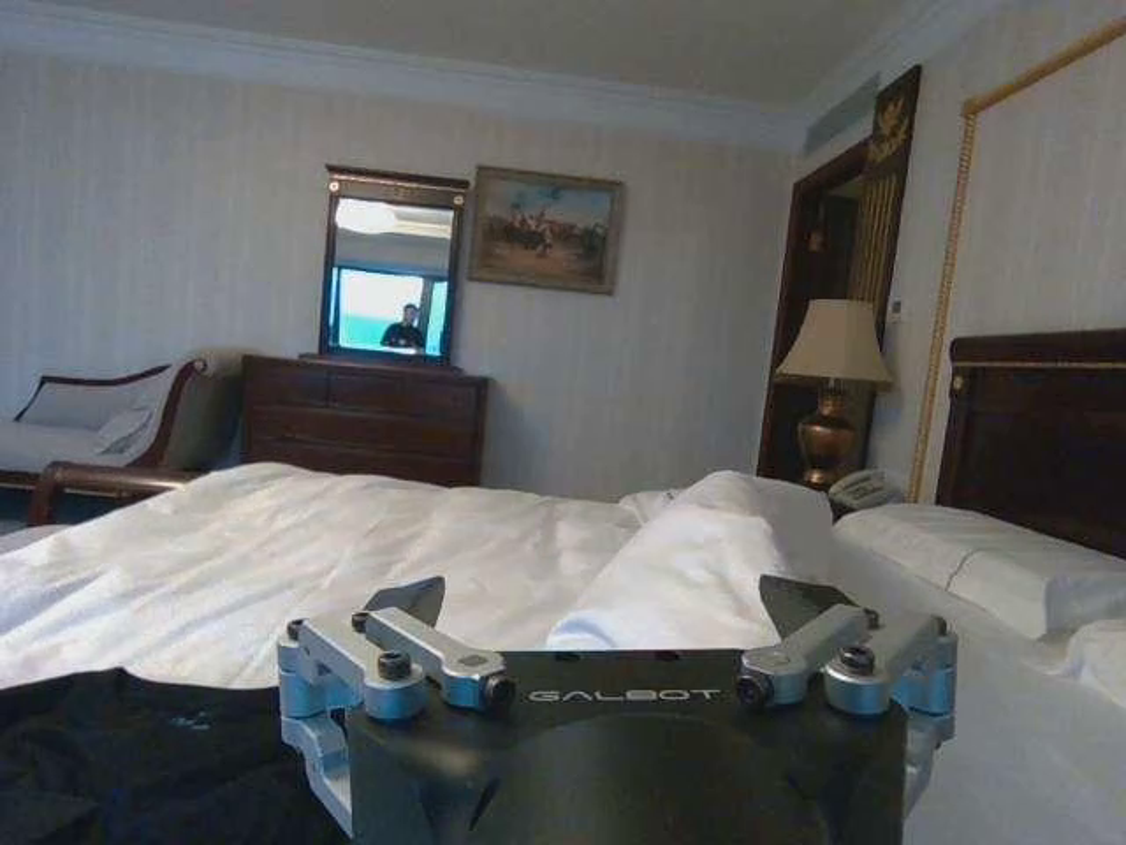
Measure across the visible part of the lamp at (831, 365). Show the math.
True span ≈ 54.8 cm
Endpoints: (815, 300), (851, 445)
Span in the image = √((851 − 815)² + (445 − 300)²) = 149 px
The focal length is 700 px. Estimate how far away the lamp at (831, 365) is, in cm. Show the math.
Depth = focal length × true span ÷ span in the image = 700 × 54.8 ÷ 149 = 257.4 cm
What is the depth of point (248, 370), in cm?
317.2
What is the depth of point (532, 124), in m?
3.583
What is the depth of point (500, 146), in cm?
358.2
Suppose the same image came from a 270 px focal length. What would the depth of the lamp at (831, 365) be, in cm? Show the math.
Depth = focal length × true span ÷ span in the image = 270 × 54.8 ÷ 149 = 99.3 cm
